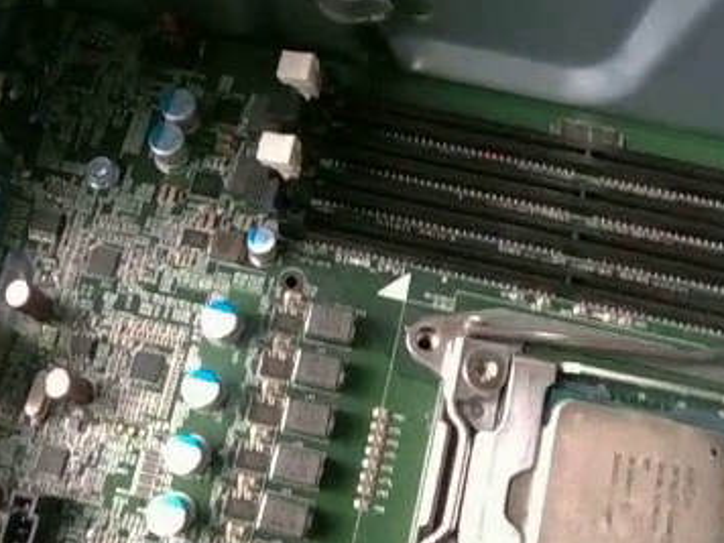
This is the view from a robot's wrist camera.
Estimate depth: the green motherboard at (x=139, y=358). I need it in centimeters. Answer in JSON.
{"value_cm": 17}
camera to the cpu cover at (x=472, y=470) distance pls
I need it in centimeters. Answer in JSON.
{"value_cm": 17}
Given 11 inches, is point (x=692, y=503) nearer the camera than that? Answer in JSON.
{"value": true}
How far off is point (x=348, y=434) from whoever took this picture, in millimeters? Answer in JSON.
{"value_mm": 173}
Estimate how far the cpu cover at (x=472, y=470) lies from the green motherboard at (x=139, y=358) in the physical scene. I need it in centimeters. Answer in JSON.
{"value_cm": 8}
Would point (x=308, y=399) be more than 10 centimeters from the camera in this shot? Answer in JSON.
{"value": true}
